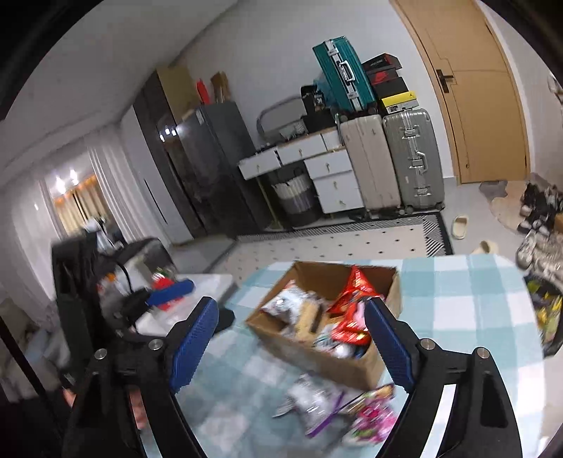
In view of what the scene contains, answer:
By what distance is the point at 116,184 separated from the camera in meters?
2.598

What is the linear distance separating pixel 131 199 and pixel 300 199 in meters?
2.885

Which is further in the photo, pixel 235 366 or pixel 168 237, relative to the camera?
pixel 168 237

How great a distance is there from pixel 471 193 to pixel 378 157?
1095 mm

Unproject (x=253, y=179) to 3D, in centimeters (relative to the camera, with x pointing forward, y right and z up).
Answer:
(224.1, -40.6, 69.4)

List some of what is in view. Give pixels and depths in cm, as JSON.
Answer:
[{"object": "silver packet", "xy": [313, 406], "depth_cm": 22.9}, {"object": "dark fridge", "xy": [210, 165], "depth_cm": 217.1}, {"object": "box", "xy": [316, 356], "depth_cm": 24.3}]

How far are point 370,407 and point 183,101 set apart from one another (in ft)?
10.014

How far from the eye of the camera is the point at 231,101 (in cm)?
202.4

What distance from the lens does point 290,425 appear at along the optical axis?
241 mm

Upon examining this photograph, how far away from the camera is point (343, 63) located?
120.8cm

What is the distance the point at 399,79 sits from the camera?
3.952 feet

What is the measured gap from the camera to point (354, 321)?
27.0 centimetres

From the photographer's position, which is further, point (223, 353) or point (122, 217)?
point (122, 217)

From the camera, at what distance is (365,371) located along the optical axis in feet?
0.659

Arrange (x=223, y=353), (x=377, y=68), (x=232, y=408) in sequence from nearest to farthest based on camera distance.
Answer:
(x=232, y=408) → (x=223, y=353) → (x=377, y=68)

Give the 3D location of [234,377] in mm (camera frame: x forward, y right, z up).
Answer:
(362, -113, -265)

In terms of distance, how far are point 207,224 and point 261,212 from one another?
36.35 inches

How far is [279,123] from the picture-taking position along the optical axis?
80.68 inches
